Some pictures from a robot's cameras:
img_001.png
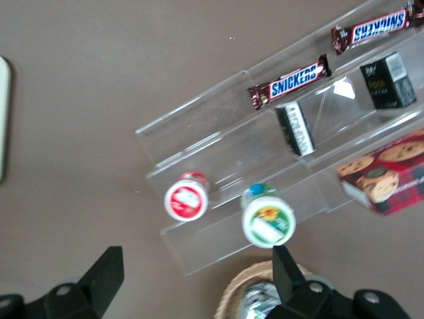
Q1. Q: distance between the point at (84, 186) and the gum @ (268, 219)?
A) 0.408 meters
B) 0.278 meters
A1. A

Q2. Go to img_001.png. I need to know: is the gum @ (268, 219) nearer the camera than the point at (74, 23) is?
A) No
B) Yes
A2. B

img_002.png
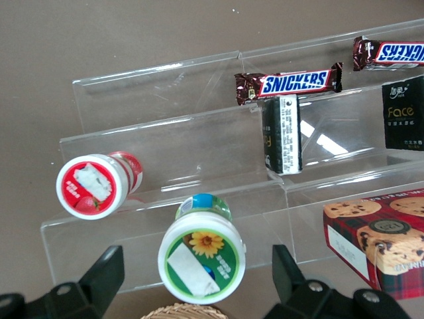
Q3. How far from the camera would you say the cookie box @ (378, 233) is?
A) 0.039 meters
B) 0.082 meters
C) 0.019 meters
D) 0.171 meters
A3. D

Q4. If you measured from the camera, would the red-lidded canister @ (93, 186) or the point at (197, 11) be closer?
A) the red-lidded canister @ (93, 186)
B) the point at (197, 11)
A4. A

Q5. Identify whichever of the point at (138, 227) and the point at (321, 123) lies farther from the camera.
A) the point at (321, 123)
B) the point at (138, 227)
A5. A

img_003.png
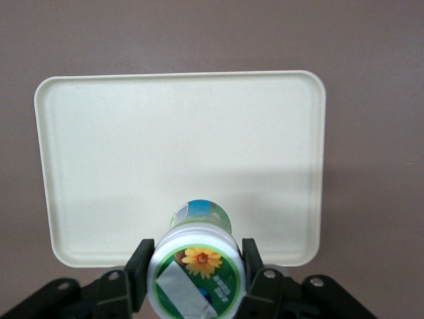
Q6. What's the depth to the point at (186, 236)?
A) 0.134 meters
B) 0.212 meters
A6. A

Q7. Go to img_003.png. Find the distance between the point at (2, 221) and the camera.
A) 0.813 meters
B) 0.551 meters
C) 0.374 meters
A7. C

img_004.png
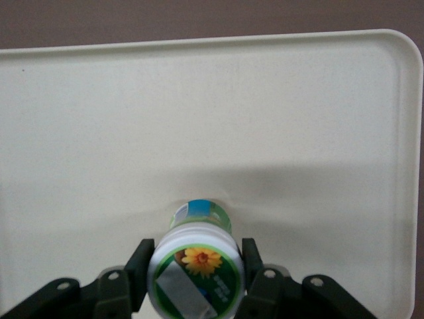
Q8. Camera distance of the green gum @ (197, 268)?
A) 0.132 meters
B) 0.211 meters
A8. A

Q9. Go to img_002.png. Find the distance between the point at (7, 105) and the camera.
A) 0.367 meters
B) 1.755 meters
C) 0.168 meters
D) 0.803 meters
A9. A

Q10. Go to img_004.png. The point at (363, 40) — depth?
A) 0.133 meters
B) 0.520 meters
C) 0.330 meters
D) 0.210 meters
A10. D

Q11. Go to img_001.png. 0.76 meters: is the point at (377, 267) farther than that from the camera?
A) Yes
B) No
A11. B

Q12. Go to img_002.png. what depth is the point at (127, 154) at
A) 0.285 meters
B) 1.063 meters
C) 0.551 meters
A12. A

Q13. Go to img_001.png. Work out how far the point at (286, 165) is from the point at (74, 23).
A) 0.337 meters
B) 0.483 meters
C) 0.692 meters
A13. B

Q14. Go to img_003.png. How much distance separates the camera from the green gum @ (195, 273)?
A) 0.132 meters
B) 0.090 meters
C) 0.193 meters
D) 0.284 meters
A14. A

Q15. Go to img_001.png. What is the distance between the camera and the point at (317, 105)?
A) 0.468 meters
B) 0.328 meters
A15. A

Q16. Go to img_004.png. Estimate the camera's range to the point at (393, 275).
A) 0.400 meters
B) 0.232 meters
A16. B

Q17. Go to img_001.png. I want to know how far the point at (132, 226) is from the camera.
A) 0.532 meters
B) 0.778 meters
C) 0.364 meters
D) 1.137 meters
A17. A

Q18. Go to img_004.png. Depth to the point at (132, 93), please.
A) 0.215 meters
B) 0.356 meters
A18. A

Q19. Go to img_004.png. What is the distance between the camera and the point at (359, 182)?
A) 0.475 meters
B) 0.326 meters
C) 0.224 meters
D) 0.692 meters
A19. C

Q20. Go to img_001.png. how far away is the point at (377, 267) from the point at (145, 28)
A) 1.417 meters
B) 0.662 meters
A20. B

